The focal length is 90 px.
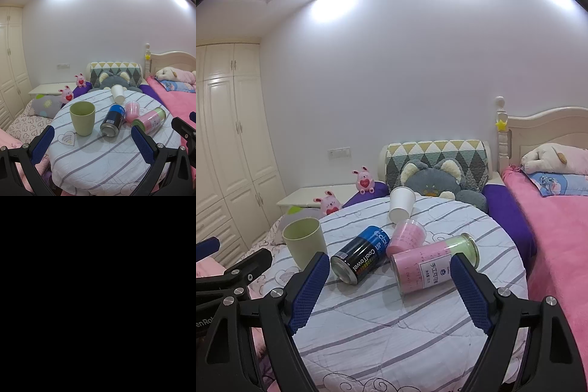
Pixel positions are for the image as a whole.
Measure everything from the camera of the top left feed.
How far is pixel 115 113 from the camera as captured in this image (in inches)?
12.12

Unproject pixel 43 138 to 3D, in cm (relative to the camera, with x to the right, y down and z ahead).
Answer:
(-5.4, 4.1, 7.7)

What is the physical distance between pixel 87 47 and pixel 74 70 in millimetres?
418

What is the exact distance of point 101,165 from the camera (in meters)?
0.20

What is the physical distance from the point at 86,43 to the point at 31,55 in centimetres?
115.9

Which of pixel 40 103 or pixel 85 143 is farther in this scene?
pixel 40 103

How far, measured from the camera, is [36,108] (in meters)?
1.04

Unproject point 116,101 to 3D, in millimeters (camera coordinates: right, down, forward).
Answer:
(94, 17, 456)

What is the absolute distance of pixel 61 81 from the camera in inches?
60.65

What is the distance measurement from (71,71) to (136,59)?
101.1cm

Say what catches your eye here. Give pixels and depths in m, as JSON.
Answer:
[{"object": "round table", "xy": [109, 162], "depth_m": 0.206}]

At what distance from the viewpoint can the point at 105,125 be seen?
10.78 inches

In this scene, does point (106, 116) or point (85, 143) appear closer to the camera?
point (85, 143)

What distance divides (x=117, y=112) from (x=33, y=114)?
1193 mm

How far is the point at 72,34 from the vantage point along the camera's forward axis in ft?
3.60

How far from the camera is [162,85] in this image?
3.149 feet

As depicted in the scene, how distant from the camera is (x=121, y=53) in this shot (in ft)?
3.77

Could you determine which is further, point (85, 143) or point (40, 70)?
point (40, 70)
